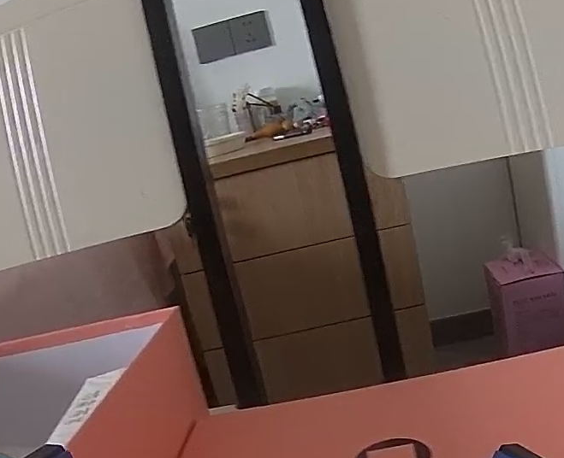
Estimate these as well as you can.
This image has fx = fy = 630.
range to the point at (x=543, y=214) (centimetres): 120.8
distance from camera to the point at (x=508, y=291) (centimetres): 114.4
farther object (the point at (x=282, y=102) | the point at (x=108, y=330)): point at (x=282, y=102)
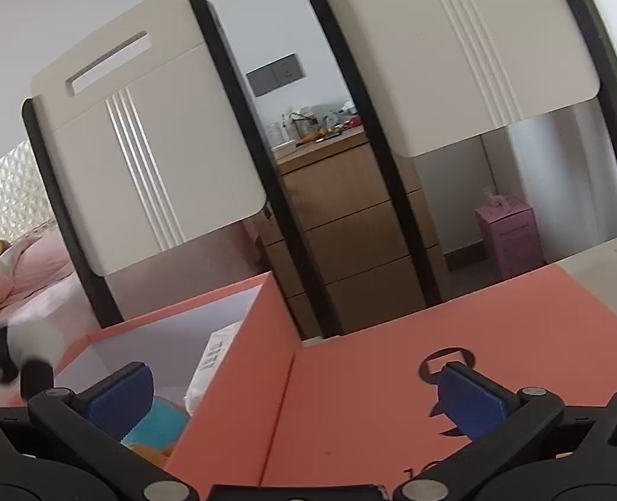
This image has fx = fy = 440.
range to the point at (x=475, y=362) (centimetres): 33.2
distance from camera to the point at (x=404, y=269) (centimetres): 105.0
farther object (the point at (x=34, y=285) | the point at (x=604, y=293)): point at (x=34, y=285)
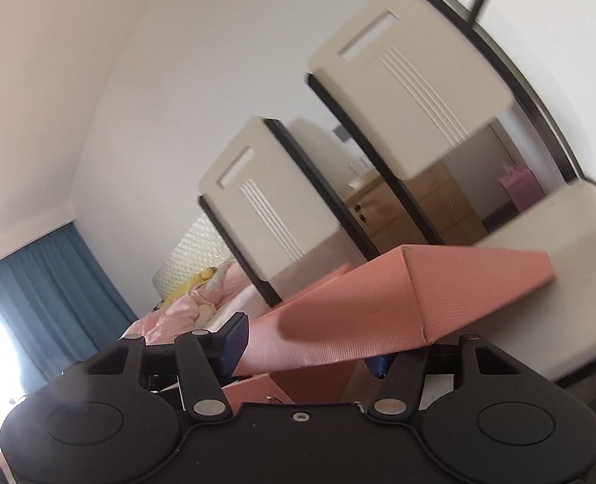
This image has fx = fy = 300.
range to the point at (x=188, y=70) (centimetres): 162.9
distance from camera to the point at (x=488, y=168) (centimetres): 120.2
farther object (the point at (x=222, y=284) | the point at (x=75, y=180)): point at (x=75, y=180)
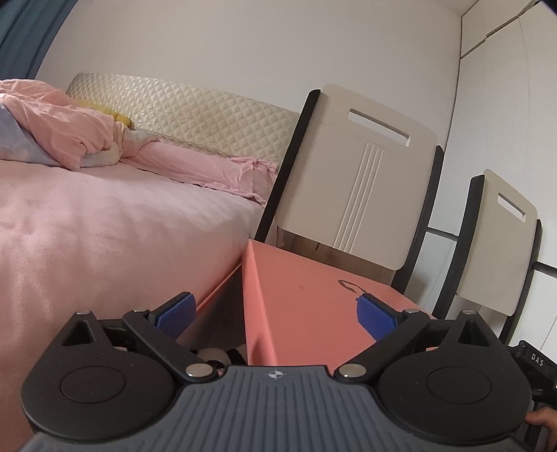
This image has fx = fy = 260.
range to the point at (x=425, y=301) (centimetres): 108.2
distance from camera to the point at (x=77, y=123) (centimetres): 45.9
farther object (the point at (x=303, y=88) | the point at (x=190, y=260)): point at (x=303, y=88)
